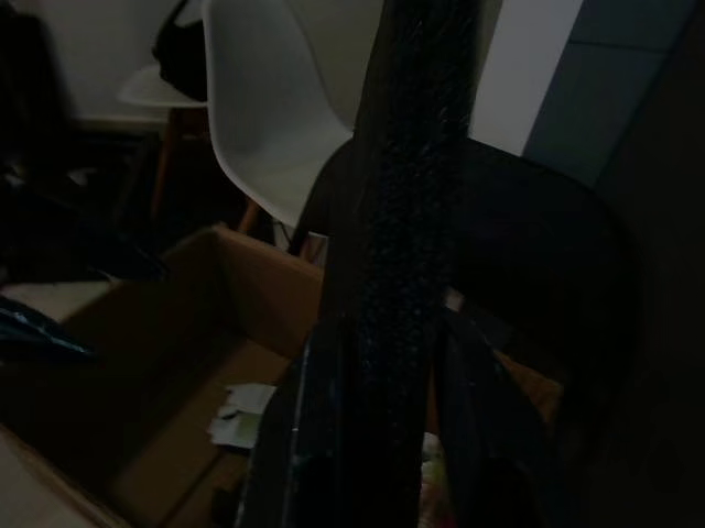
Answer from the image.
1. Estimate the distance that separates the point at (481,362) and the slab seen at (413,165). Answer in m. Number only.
0.037
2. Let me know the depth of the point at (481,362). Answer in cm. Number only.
8.1
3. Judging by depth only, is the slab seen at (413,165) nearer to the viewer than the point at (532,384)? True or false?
true
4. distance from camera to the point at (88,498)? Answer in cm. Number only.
32.0
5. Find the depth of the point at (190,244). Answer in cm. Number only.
52.7
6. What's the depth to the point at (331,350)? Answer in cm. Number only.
8.4
